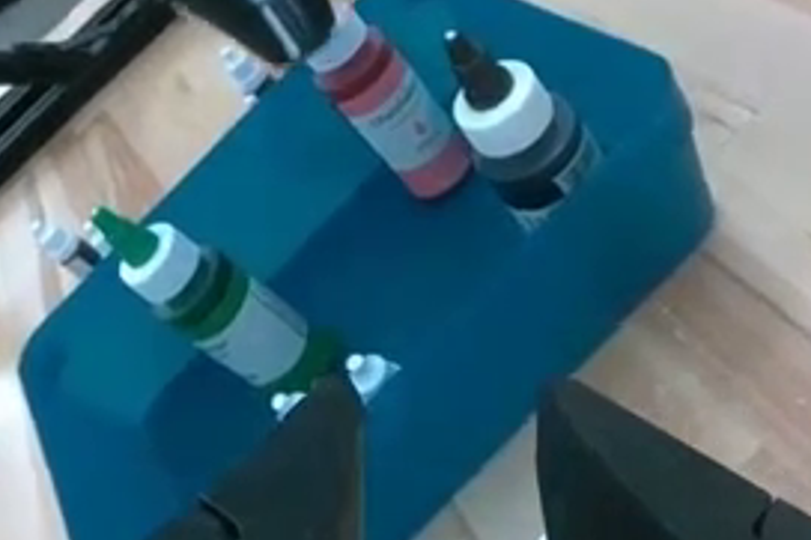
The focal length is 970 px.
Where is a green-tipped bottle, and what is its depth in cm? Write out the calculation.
Pixel: (219, 305)
Edges: (187, 332), (235, 267)
Size in the image = √((235 − 187)² + (332 − 267)²) = 81 px
Real size ≈ 3.0 cm
Distance from the camera = focal length × real size / size in the image = 970 × 3.0 / 81 = 35.9 cm
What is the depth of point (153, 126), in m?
0.640
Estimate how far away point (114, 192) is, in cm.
61.7
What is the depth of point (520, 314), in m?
0.309
